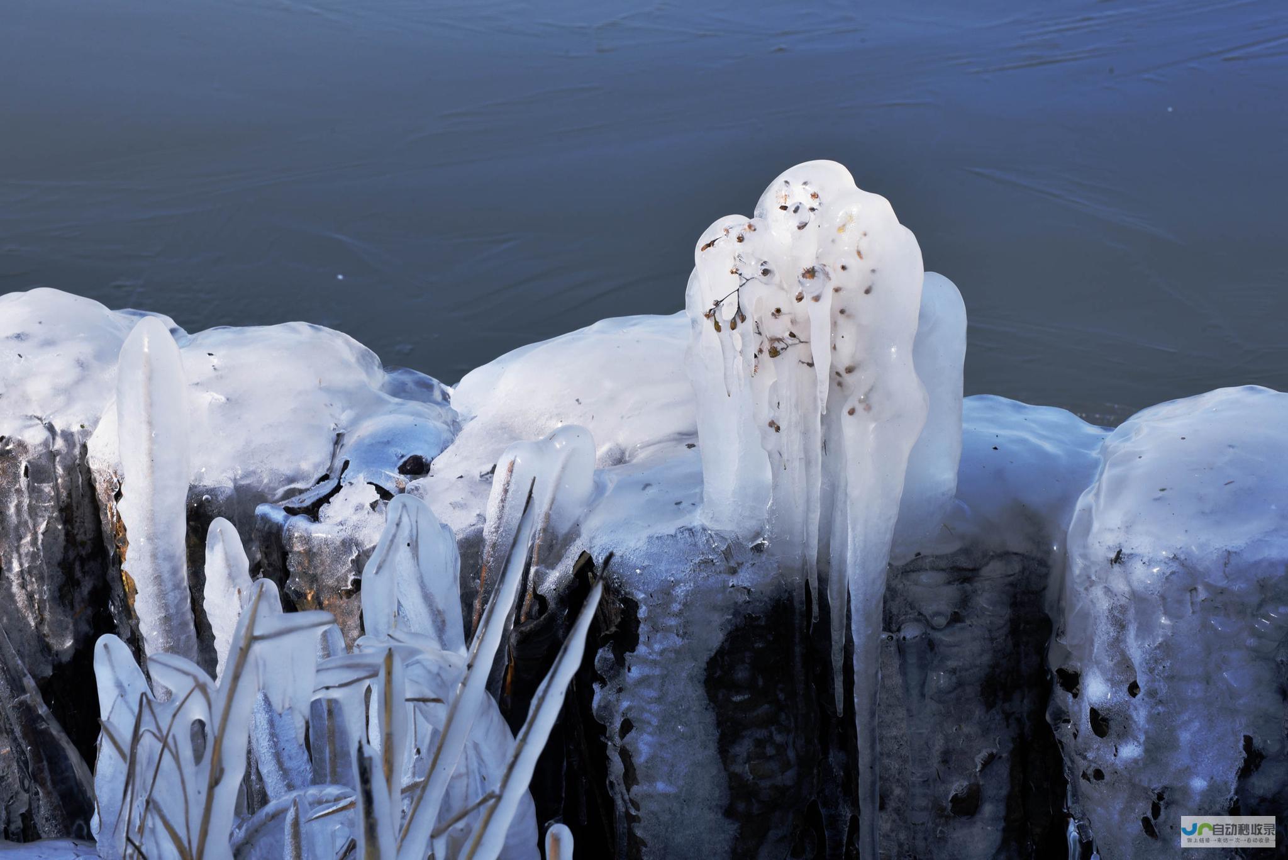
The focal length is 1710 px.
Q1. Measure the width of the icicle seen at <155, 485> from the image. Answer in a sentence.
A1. The width across the icicle seen at <155, 485> works out to 0.05 m.

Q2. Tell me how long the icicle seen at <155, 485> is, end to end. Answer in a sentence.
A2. Lengthwise, the icicle seen at <155, 485> comes in at around 0.25 m.

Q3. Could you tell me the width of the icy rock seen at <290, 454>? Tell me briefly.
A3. The icy rock seen at <290, 454> is roughly 0.28 m across.

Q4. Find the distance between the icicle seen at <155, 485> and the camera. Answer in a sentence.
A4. The camera is separated from the icicle seen at <155, 485> by 1.26 m.

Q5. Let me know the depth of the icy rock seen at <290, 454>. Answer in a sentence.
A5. From where the picture was taken, the icy rock seen at <290, 454> is about 1.33 m away.

